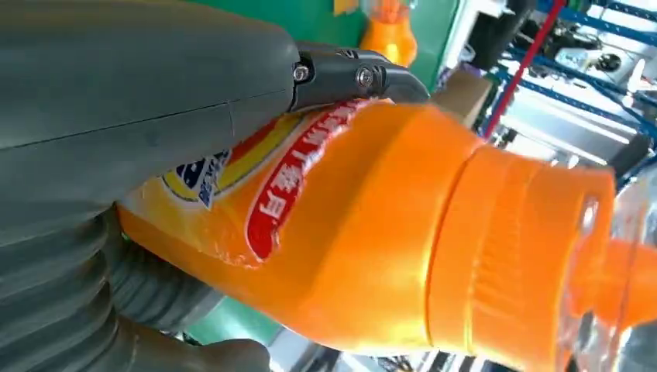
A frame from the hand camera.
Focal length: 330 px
Query: the point at column 404, row 60 vs the point at column 312, row 32, which is further away
(A) the point at column 312, row 32
(B) the point at column 404, row 60
Result: B
Query: Along the viewing direction, how far away is the point at column 389, row 48?
(A) 10.4 centimeters
(B) 90.5 centimeters
(C) 21.4 centimeters
(D) 44.0 centimeters
Result: D
Query: Kindly provide the distance between the point at column 312, row 32 and the point at column 389, row 48.
(A) 5.2 centimeters
(B) 10.7 centimeters
(C) 46.4 centimeters
(D) 22.3 centimeters
Result: B
Query: How far from the camera would you say the point at column 299, row 26 is?
(A) 20.4 centimeters
(B) 37.3 centimeters
Result: B
